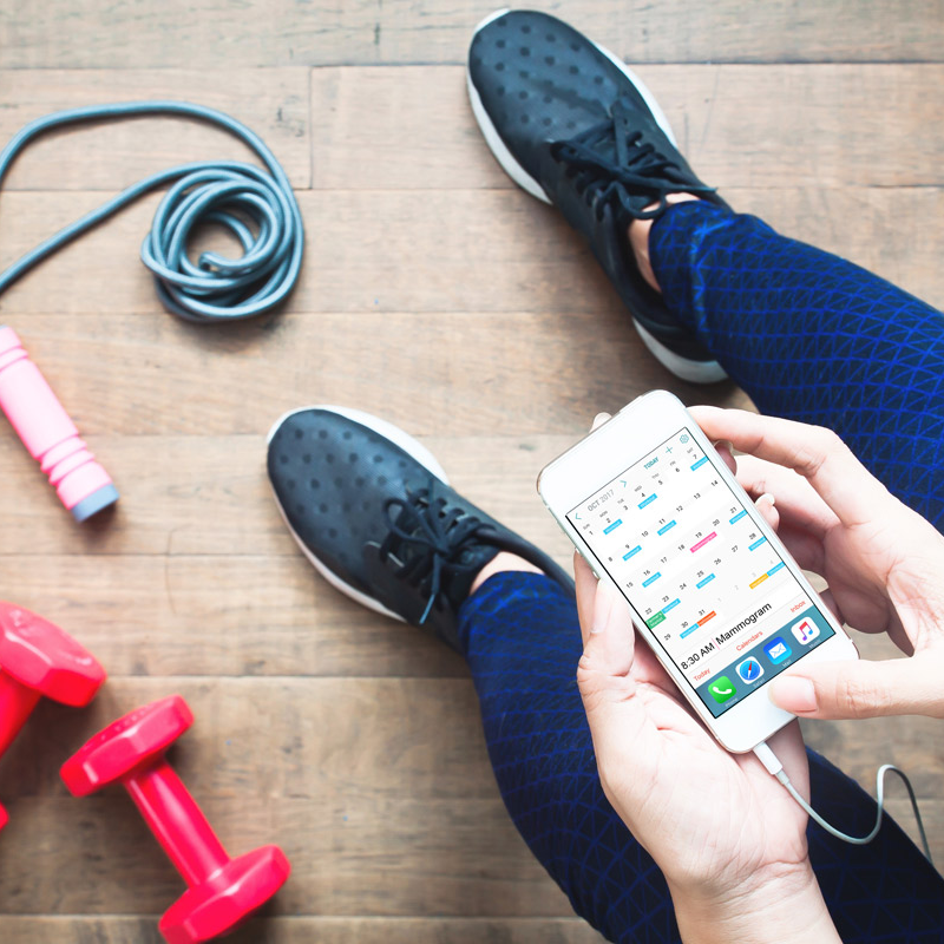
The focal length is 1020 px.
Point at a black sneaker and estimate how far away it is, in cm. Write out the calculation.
Position in the image: (385, 517)
Edge pixels: (271, 432), (571, 590)
Size in pixels = √((571 − 271)² + (590 − 432)²) = 339 px
Physical size ≈ 19.5 cm
Depth = focal length × physical size ÷ size in pixels = 1020 × 19.5 ÷ 339 = 58.7 cm
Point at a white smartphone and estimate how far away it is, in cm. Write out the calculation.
Position in the image: (692, 563)
Edge pixels: (601, 427), (791, 719)
Size in pixels = √((791 − 601)² + (719 − 427)²) = 348 px
Physical size ≈ 13.8 cm
Depth = focal length × physical size ÷ size in pixels = 1020 × 13.8 ÷ 348 = 40.4 cm
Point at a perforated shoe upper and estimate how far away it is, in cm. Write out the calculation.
Position in the image: (583, 146)
Edge pixels: (503, 13), (710, 359)
Size in pixels = √((710 − 503)² + (359 − 13)²) = 403 px
Physical size ≈ 23.6 cm
Depth = focal length × physical size ÷ size in pixels = 1020 × 23.6 ÷ 403 = 59.7 cm
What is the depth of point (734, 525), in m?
0.405
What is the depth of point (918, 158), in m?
0.612
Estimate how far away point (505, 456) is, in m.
0.602
